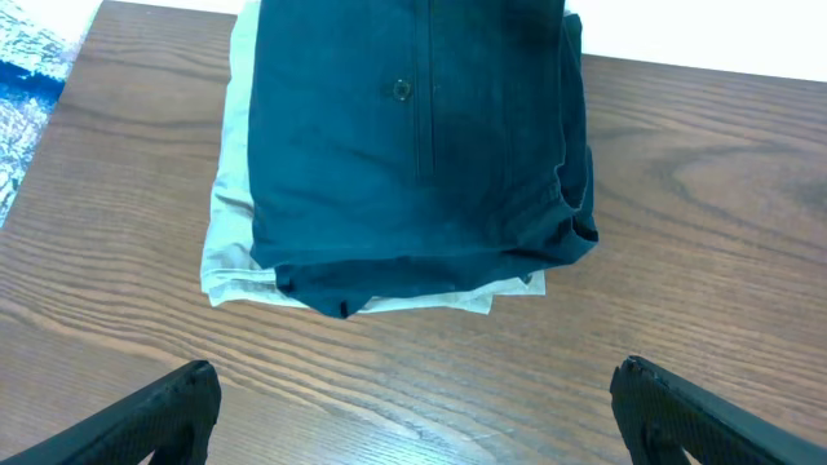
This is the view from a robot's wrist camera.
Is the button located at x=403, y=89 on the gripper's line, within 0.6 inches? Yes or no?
No.
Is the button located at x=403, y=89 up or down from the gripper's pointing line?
up
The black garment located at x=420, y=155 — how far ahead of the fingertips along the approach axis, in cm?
21.6
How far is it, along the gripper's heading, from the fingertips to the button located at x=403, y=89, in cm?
24.3
